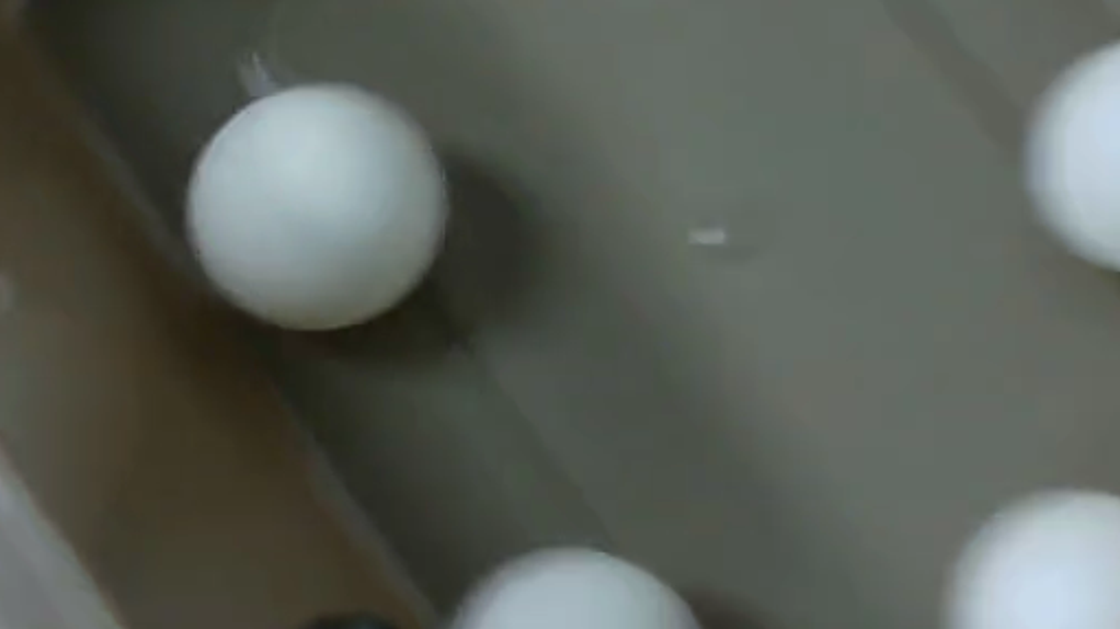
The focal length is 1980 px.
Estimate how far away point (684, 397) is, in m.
0.35
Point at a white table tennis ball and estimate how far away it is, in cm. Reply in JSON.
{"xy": [314, 198], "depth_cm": 31.5}
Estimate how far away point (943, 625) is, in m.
0.34
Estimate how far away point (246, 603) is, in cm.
28.7
